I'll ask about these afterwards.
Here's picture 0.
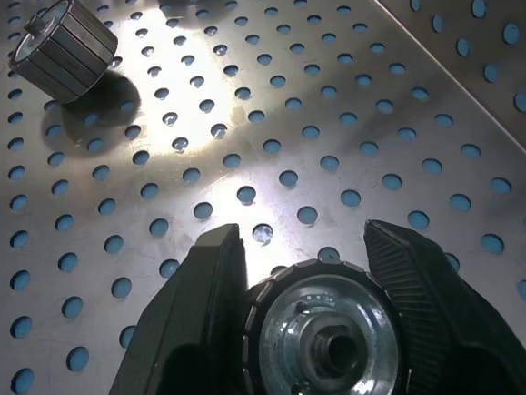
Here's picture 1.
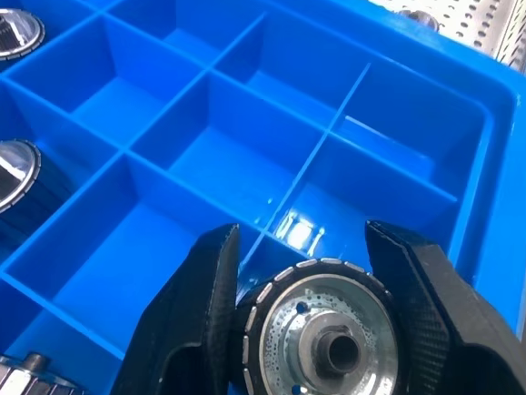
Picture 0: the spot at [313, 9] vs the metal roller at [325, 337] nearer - the metal roller at [325, 337]
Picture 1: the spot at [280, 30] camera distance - 0.174 m
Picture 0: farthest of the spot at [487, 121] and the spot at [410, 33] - the spot at [410, 33]
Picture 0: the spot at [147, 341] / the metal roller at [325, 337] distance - 0.035 m
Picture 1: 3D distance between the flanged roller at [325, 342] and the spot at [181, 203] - 0.077 m
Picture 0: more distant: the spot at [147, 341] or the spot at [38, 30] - the spot at [38, 30]
